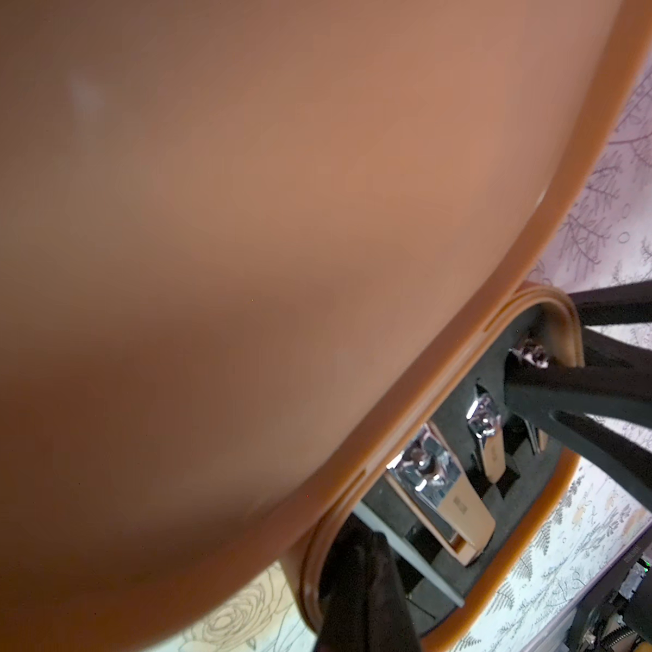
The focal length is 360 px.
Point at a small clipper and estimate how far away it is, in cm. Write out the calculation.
Location: (424, 471)
Edge pixels: (417, 517), (466, 477)
Size in pixels = √((466 - 417)² + (517 - 477)²) = 63 px
True size ≈ 1.9 cm
Distance from the camera = focal length · true size / size in pixels = 360 · 1.9 / 63 = 10.9 cm
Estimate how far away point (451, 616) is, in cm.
12.4
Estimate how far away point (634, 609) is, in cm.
34.3
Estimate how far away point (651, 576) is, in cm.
35.0
